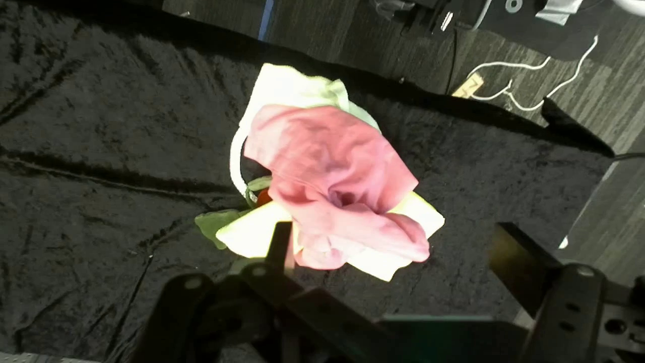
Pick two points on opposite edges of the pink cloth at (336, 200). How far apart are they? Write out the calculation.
True size ≈ 19.4 cm
Endpoints: (328, 106), (342, 264)
Size in the image = √((342 − 328)² + (264 − 106)²) = 159 px
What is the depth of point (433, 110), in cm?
50.4
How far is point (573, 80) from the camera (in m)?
1.358
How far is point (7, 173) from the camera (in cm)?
51.8
